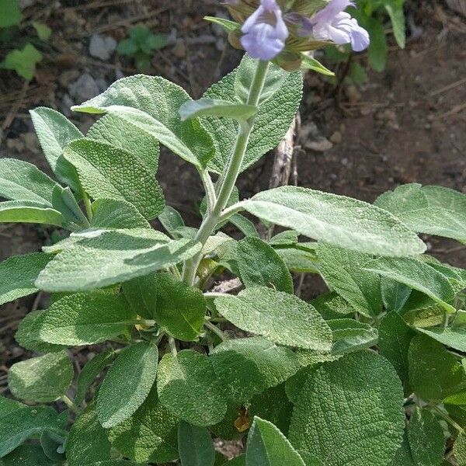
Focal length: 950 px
[INFO] the pebble at column 84, row 88 depth from viewpoint (metres): 0.636
[INFO] the plant stem at column 228, row 174 z distance from camera (metres): 0.346
[INFO] closer to camera (the spot at column 323, row 159 vs the spot at column 296, row 222): spot at column 296, row 222
[INFO] the plant stem at column 228, row 174–the green leaf at column 335, row 220 distance (metres): 0.051
[INFO] depth at the green leaf at column 335, row 220 (metres): 0.314
[INFO] the spot at column 225, row 384 distance to camera (metres): 0.347
[INFO] the pebble at column 84, row 88 distance from the spot at column 296, row 222 (metres): 0.359
